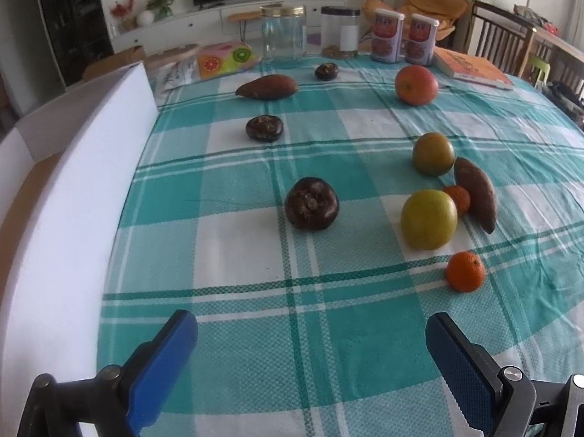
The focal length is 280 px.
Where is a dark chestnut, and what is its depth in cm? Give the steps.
Position in the image: (311, 202)
Endpoints: (295, 227), (328, 183)
Apparent size = √((328 − 295)² + (227 − 183)²) = 55 px
Real size ≈ 4.7 cm
Distance from the camera = focal length × real size / apparent size = 280 × 4.7 / 55 = 23.9 cm
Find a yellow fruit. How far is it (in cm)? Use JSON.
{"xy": [430, 210], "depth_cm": 20.8}
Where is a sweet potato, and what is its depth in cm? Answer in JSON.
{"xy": [471, 177], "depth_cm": 24.8}
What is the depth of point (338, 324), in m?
0.20
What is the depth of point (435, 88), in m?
0.36
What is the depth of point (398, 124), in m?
0.35
